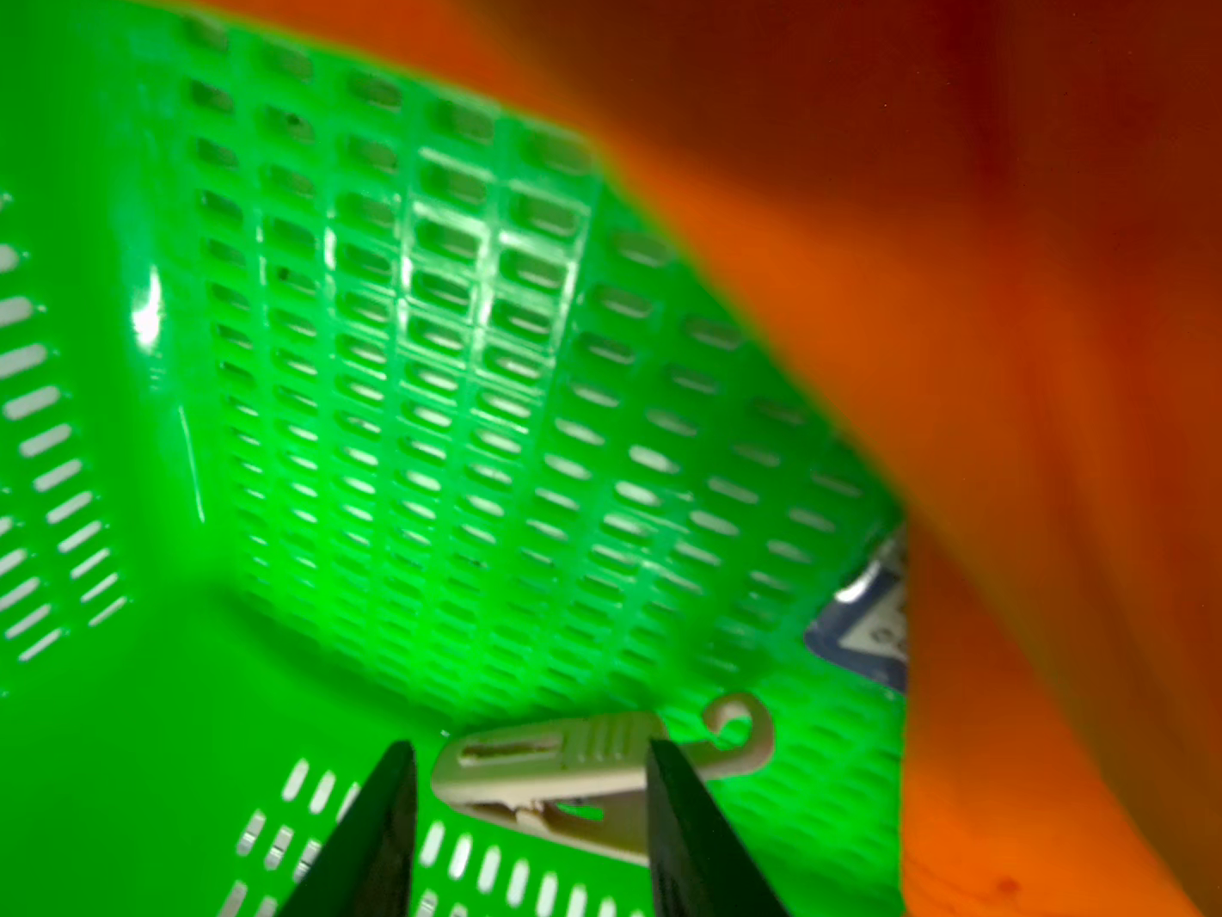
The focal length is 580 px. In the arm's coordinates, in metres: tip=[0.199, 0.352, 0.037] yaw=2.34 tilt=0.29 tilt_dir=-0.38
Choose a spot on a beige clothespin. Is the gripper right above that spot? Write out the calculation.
Beige clothespin: pixel (555, 760)
Spot straight below the gripper: (565, 656)
Error right in the picture ≈ 0.001 m
Error up in the picture ≈ -0.018 m
Picture right, in the arm's axes = (cos(yaw), sin(yaw)) = (cos(2.34), sin(2.34)) = (-0.696, 0.718)
Picture up, in the arm's axes = (-sin(yaw), cos(yaw)) = (-0.718, -0.696)
Move = error right × picture right + error up × picture up = 0.001 × (-0.696, 0.718) + (-0.018) × (-0.718, -0.696) = (0.012, 0.013) m
New position = tip + move = (0.199, 0.352) + (0.012, 0.013) = (0.211, 0.365) m
Length of the move = √(0.012² + 0.013²) = 0.018 m
Lined up (within 0.02 m)? 0.018 < 0.02, so yes
